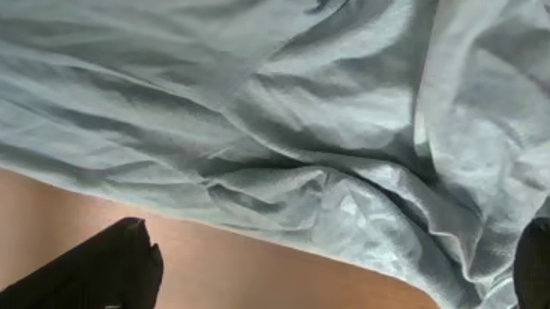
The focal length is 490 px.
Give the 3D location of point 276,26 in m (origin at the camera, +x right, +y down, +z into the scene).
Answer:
(0.001, -0.065, 0.245)

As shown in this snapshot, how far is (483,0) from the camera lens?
0.176 metres

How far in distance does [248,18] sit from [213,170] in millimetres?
102

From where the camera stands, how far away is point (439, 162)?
205 mm

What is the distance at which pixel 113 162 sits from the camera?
0.376 metres

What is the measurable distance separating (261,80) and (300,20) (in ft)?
0.145

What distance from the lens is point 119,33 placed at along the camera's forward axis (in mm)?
317

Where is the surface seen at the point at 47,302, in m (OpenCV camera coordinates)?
(-0.031, 0.020, 0.072)

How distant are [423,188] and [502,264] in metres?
0.047

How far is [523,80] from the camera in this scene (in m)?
0.178

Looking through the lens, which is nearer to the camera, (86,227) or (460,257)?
(460,257)

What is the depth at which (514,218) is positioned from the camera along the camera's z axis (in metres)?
0.199

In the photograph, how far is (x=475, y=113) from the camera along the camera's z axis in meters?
0.187

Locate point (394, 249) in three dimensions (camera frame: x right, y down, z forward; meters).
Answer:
(0.062, 0.049, 0.248)

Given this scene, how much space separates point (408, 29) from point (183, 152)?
18.3 cm

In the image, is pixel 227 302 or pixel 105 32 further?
pixel 227 302

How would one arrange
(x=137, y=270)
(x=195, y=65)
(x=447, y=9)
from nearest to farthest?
(x=137, y=270) < (x=447, y=9) < (x=195, y=65)

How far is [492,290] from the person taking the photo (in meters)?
0.251

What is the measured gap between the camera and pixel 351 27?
0.714 feet

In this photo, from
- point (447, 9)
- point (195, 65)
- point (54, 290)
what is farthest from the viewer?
point (195, 65)

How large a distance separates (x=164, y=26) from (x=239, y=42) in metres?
0.056

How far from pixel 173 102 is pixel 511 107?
21.0 cm

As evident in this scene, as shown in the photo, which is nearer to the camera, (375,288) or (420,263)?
(420,263)
